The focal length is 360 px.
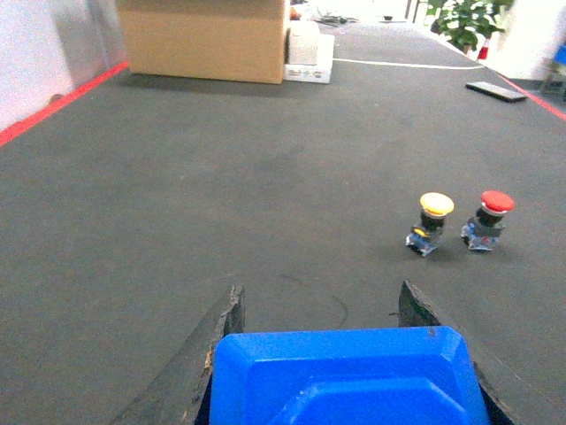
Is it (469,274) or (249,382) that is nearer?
(249,382)

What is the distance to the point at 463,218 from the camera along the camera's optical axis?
1.809 feet

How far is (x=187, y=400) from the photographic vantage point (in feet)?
0.199

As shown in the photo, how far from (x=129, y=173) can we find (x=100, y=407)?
0.414 metres

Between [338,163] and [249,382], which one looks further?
[338,163]

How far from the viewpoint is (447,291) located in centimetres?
42.9

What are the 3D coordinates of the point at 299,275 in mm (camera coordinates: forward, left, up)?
(440, -10, -66)

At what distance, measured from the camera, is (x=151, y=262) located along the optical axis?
450 mm

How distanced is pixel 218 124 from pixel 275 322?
555 mm

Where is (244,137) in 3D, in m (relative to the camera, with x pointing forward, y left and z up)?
(0.756, 0.098, 0.178)

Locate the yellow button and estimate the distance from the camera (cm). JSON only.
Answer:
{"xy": [431, 224], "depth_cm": 45.2}

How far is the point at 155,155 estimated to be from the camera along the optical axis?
0.676m

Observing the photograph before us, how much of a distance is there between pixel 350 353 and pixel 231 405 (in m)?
0.026

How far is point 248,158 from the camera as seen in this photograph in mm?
682

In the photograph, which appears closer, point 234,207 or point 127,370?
point 127,370

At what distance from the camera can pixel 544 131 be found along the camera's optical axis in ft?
2.885

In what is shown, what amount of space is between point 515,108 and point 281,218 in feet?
2.822

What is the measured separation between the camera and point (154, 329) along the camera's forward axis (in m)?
0.371
